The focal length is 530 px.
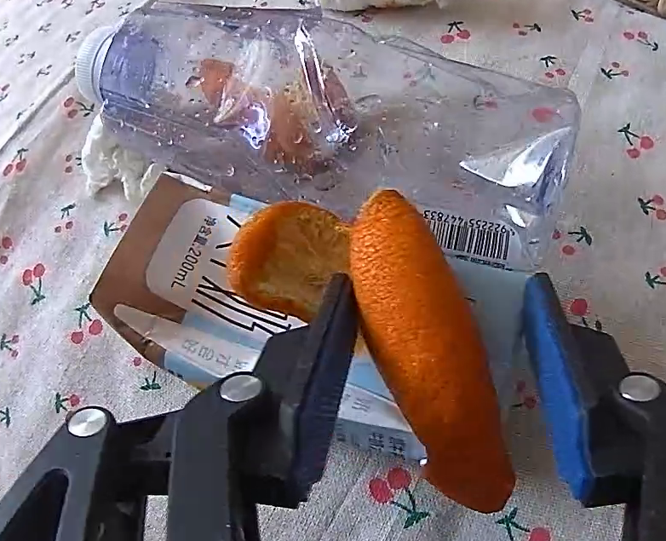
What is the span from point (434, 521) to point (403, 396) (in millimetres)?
56

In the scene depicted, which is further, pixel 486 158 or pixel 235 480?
pixel 486 158

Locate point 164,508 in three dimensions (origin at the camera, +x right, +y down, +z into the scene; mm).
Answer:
(-55, 75, 147)

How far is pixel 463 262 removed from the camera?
0.13 m

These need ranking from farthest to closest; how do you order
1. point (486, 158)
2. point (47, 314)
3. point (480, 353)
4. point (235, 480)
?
point (47, 314) > point (486, 158) > point (480, 353) > point (235, 480)

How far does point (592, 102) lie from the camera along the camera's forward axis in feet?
0.62

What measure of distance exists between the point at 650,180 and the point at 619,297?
0.174 ft

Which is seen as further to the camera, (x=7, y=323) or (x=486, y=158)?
(x=7, y=323)

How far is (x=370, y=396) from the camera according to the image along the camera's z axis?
0.416 ft

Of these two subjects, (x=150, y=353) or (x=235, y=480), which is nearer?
(x=235, y=480)

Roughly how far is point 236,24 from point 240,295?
0.09m

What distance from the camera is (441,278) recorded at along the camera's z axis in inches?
4.20

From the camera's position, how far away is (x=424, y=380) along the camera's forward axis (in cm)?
9.8

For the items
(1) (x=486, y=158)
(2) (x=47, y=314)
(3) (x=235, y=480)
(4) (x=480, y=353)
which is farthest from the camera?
(2) (x=47, y=314)

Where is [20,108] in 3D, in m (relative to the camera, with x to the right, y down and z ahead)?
(-0.177, -0.075, 0.242)

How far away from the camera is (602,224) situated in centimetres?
16.4

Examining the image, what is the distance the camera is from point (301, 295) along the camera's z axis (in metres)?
0.13

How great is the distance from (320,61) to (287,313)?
0.226 feet

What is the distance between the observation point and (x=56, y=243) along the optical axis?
0.20 m

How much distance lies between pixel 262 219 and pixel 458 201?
51mm

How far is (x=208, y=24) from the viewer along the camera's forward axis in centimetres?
15.6

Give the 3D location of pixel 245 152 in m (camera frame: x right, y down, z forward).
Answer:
(-0.026, -0.034, 0.152)

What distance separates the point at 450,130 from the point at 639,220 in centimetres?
8.6
